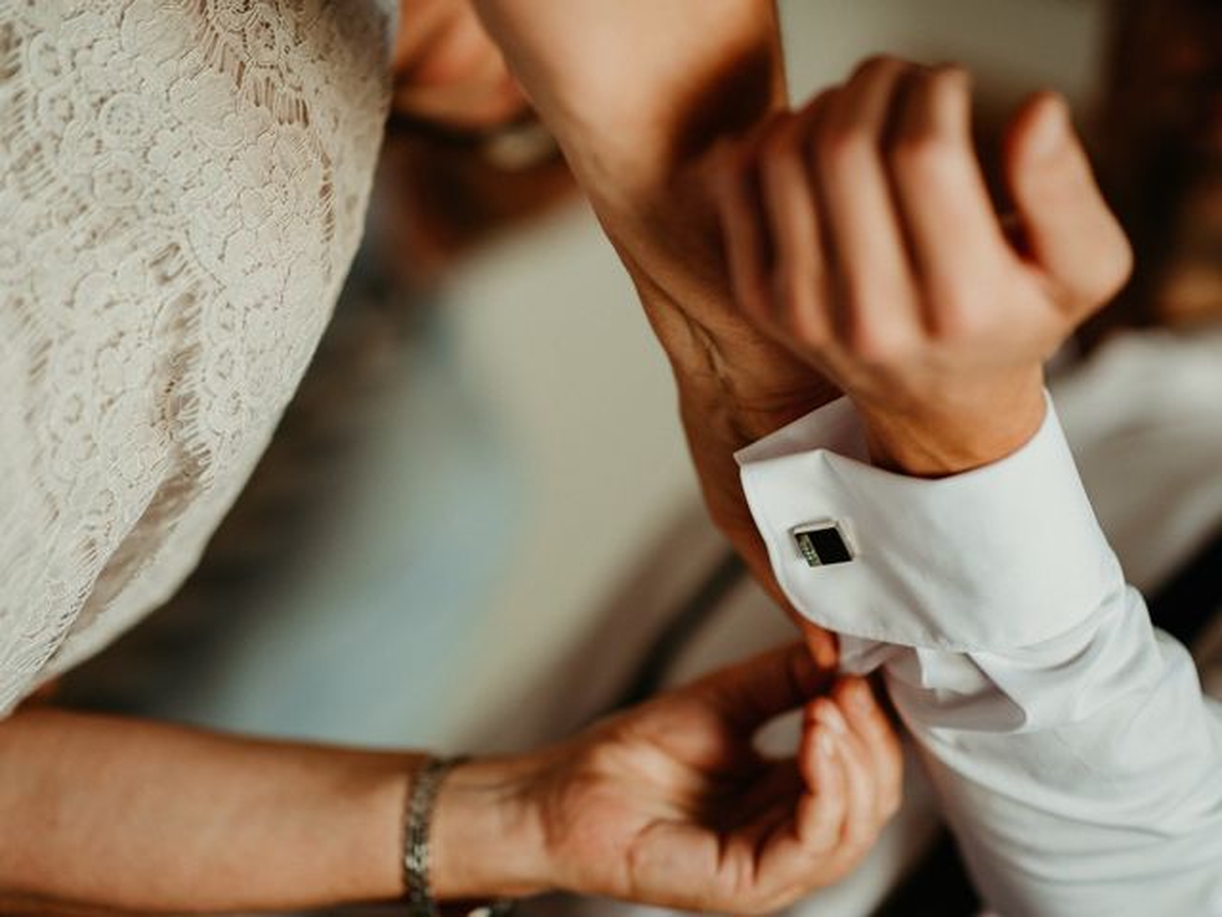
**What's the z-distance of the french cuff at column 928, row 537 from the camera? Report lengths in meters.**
0.555

